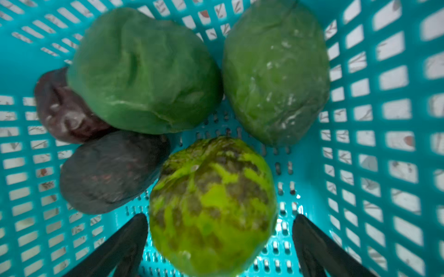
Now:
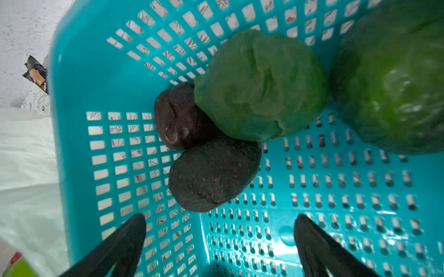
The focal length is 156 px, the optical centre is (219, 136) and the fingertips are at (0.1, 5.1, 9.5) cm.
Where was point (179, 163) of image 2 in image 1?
[68, 161]
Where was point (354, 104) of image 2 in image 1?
[229, 97]
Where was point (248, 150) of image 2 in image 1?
[147, 143]
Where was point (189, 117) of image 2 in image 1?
[78, 104]
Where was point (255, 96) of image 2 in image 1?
[118, 82]
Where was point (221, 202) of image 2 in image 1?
[119, 201]
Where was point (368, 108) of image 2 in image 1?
[237, 102]
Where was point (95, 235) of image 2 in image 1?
out of view
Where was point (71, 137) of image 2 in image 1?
out of view
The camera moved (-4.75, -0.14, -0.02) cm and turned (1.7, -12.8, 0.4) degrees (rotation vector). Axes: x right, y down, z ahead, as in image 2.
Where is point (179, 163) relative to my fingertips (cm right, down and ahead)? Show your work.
Same point in image 1: (68, 161)
Lens distortion: small
Corrected for the turn = (68, 161) rotated by (-1.7, 12.8, -0.4) degrees = (124, 162)
Parallax in x = 124 - 179 = -55 px
Pixels from centre = 124 - 219 = -95 px
Depth = (focal length * move right - pixels from centre * move ahead) / parallax = (156 * (-4.75) - (-95) * (-0.02)) / (-55) = (-741 - 1.9) / (-55) = -742.9 / (-55) = 13.5 cm
Right of the camera = (x - centre x) * depth / focal length = (179 - 219) * 13.5 / 156 = -3.5 cm
Down from the camera = (y - centre y) * depth / focal length = (163 - 136) * 13.5 / 156 = 2.3 cm
Offset = (right, down, depth) - fingertips = (-3.5, 2.3, 13.5) - (0.1, 5.1, 9.5) = (-3.6, -2.8, 4.0) cm
Between the fingers? no
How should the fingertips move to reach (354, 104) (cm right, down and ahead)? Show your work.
Same point in image 1: (229, 97)
Lens distortion: small
Corrected for the turn = (229, 97) rotated by (-1.7, 12.8, -0.4) degrees = (265, 100)
Parallax in x = 265 - 354 = -89 px
Pixels from centre = 265 - 219 = 46 px
Depth = (focal length * move right - pixels from centre * move ahead) / parallax = (156 * (-4.75) - 46 * (-0.02)) / (-89) = (-741 - (-0.92)) / (-89) = -740.08 / (-89) = 8.3 cm
Right of the camera = (x - centre x) * depth / focal length = (354 - 219) * 8.3 / 156 = 7.2 cm
Down from the camera = (y - centre y) * depth / focal length = (104 - 136) * 8.3 / 156 = -1.7 cm
Offset = (right, down, depth) - fingertips = (7.2, -1.7, 8.3) - (0.1, 5.1, 9.5) = (7.1, -6.8, -1.2) cm
Between the fingers? no
